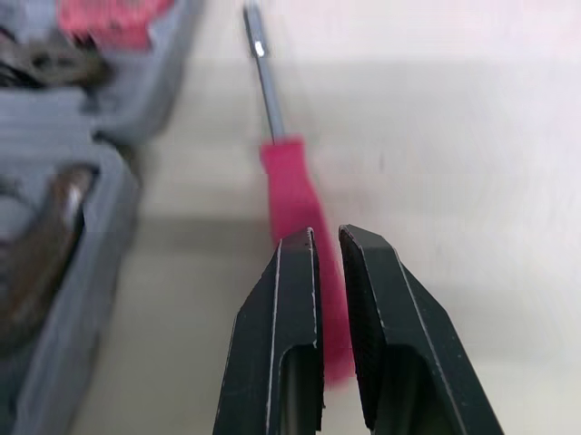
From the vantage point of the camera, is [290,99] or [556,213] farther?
[290,99]

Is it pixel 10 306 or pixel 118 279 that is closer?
pixel 10 306

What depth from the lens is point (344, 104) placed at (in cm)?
15.5

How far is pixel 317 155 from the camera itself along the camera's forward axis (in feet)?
0.479

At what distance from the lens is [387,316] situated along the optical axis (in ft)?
0.202

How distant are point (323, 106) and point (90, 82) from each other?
0.335 ft

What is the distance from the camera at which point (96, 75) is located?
0.153 metres

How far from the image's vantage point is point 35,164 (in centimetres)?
13.9

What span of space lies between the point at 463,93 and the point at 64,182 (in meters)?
0.166

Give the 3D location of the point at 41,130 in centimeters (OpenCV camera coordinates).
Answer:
(-10.0, -3.5, 14.0)

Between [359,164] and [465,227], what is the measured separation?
0.152ft

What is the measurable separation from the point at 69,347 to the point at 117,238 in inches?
1.51

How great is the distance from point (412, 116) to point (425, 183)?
3.2 cm

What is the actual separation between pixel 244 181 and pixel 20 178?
8.8 cm

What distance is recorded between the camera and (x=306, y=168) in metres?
0.144

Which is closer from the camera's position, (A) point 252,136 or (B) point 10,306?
(B) point 10,306

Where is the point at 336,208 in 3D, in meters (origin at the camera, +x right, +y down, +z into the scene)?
(0.017, -0.003, 0.137)

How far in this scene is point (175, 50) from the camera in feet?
0.512

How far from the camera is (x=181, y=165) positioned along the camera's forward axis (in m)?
0.149

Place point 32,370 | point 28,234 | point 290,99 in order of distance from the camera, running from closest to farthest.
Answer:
1. point 32,370
2. point 28,234
3. point 290,99

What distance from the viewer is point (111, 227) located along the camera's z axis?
125mm

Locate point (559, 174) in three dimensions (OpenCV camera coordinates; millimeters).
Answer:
(104, -17, 136)

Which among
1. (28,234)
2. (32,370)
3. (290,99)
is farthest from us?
(290,99)
